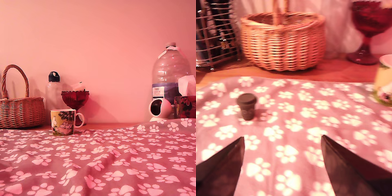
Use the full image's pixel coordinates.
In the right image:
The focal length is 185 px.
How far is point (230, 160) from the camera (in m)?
0.100
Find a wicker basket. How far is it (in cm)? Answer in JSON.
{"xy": [283, 39], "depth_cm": 41.7}
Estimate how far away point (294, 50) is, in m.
0.433
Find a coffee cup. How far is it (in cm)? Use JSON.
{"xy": [391, 80], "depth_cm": 33.7}
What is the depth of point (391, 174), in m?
0.078
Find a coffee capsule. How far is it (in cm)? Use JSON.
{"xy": [246, 105], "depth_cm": 30.2}
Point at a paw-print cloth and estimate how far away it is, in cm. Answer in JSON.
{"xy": [306, 124], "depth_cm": 32.1}
